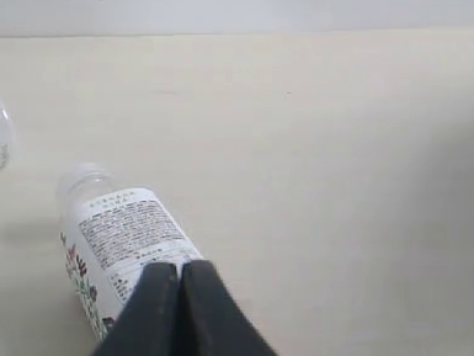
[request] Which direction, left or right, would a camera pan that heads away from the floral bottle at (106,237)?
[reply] Right
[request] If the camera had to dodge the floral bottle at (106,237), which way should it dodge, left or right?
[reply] Right
